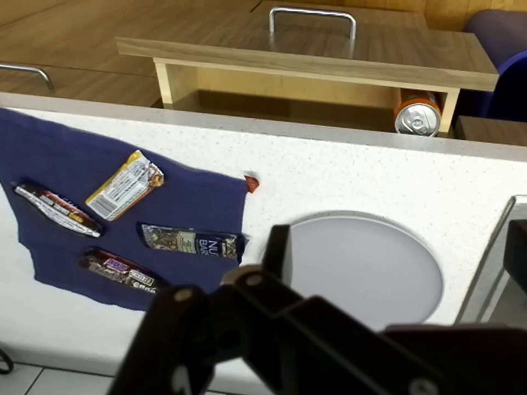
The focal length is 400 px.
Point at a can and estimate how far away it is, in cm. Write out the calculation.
Position in the image: (419, 113)
Edges: (396, 110), (441, 115)
Apparent span = sqrt((441 - 396)**2 + (115 - 110)**2) = 45 px
Physical span ~ 5.3 cm
Distance = focal length * physical span / apparent span = 400 * 5.3 / 45 = 47.1 cm
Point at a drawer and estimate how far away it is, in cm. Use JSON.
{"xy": [89, 85], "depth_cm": 60.5}
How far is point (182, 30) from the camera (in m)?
0.490
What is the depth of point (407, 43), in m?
0.496
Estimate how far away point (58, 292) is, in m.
0.687
